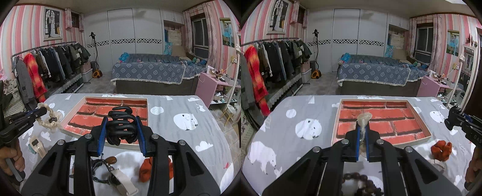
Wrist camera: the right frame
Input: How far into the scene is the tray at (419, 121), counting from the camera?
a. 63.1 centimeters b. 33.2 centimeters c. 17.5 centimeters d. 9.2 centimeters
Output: b
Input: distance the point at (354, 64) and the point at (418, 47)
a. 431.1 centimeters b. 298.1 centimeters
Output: b
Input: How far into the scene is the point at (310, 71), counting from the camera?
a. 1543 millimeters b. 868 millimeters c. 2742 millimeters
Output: c
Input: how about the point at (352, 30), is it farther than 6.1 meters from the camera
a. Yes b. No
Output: b
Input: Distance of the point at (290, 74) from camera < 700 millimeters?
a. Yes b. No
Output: b
